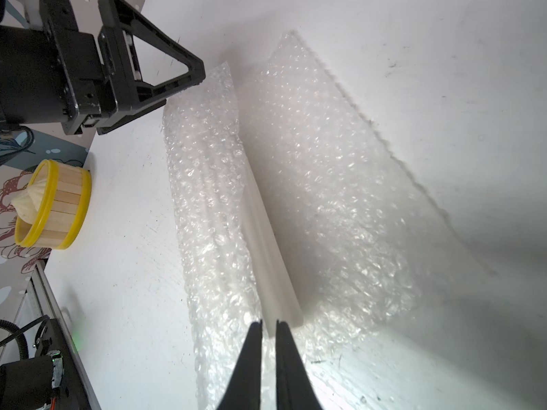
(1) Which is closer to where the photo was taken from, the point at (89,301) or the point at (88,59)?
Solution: the point at (88,59)
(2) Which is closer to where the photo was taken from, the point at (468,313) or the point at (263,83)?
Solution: the point at (468,313)
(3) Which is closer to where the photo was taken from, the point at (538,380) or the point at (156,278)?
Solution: the point at (538,380)
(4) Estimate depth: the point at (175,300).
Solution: 0.252 m
